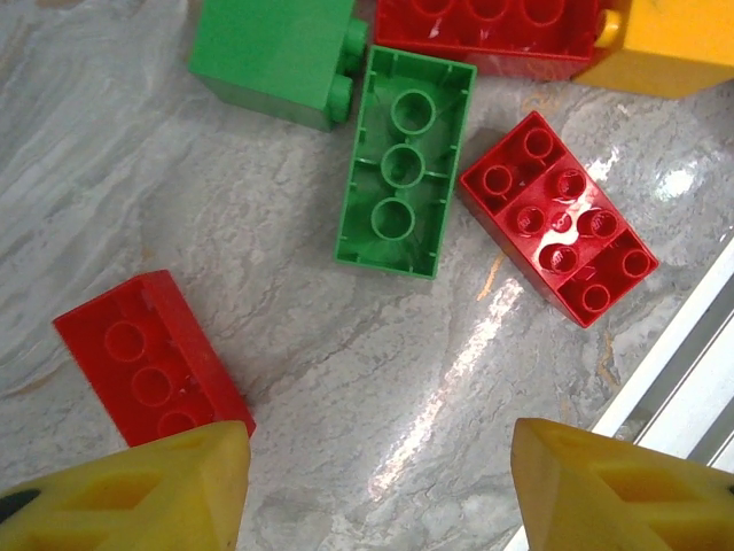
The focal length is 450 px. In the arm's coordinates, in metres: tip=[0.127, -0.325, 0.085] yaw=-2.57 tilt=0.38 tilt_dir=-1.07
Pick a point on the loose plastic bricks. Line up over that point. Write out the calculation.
Loose plastic bricks: pixel (403, 161)
Spot straight below the gripper: (373, 360)
Gap right in the picture ≈ 0.009 m
Gap up in the picture ≈ 0.068 m
Picture right, in the arm's axes = (cos(yaw), sin(yaw)) = (cos(-2.57), sin(-2.57)) = (-0.841, -0.541)
Picture up, in the arm's axes = (-sin(yaw), cos(yaw)) = (0.541, -0.841)
Move = gap right × picture right + gap up × picture up = 0.009 × (-0.841, -0.541) + 0.068 × (0.541, -0.841) = (0.029, -0.062) m
New position = tip + move = (0.127, -0.325) + (0.029, -0.062) = (0.156, -0.387) m
Distance to move = √(0.029² + (-0.062)²) = 0.068 m
Lined up before moving (within 0.02 m)? 0.068 ≥ 0.02, so no
